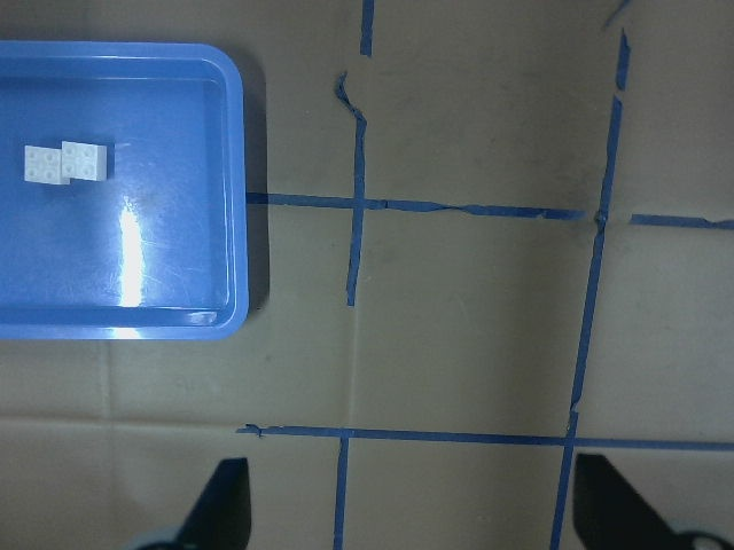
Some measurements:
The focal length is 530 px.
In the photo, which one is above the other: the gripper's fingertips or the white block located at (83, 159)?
In the photo, the white block located at (83, 159) is above the gripper's fingertips.
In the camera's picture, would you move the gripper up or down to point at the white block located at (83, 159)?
To point right at the white block located at (83, 159), the image-frame shift for the gripper is up.
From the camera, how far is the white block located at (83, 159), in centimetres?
The distance from the camera to the white block located at (83, 159) is 47.6 cm.
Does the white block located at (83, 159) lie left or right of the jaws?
In the photo, the white block located at (83, 159) is found to the left of the gripper.
